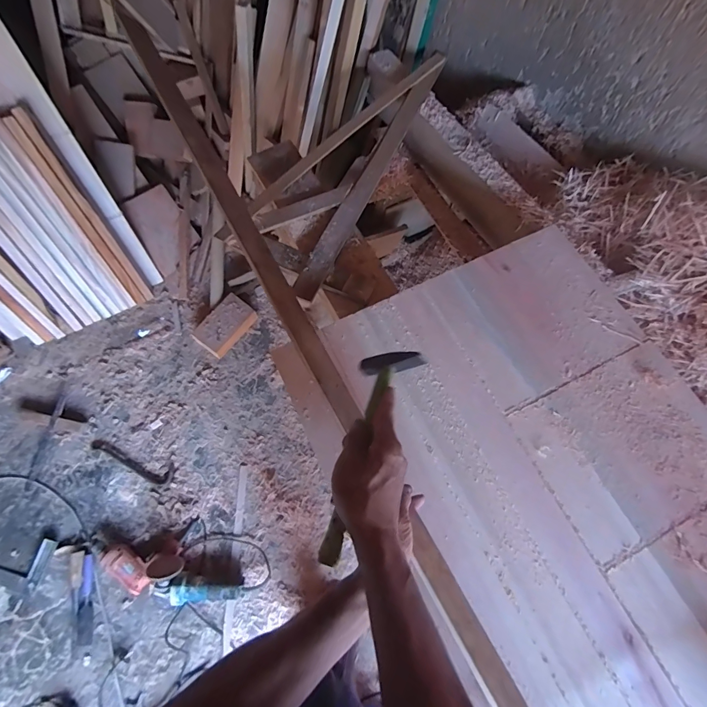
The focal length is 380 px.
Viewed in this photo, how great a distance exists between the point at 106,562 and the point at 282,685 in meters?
1.062

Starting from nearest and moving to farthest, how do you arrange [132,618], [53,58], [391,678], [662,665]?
[391,678], [662,665], [132,618], [53,58]

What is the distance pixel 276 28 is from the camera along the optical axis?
4.034ft

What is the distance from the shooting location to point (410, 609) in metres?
0.305

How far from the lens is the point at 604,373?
63.4 centimetres

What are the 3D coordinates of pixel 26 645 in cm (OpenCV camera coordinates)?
(-93.5, 83.4, 108.3)

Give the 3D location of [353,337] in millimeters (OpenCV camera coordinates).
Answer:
(0, -29, 662)

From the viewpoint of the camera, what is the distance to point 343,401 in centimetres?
51.4

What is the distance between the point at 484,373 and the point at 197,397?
41.71 inches

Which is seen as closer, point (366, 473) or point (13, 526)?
point (366, 473)

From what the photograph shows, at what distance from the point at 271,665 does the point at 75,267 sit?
1.385m

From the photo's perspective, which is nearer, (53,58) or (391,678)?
(391,678)

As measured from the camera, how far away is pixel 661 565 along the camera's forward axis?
0.536 meters

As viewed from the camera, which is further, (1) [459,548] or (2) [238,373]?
(2) [238,373]

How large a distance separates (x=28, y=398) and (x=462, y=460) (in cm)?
148.5

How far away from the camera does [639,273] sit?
28.31 inches

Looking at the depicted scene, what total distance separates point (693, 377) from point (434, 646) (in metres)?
0.663

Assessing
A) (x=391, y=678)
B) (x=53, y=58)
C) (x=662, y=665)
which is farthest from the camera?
(x=53, y=58)

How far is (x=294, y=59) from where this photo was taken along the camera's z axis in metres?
1.179

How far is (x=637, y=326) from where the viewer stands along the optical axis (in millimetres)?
669

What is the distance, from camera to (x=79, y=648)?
1.086 meters

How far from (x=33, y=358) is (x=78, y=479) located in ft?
1.616

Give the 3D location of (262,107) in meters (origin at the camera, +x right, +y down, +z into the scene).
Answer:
(-0.328, -0.883, 1.364)
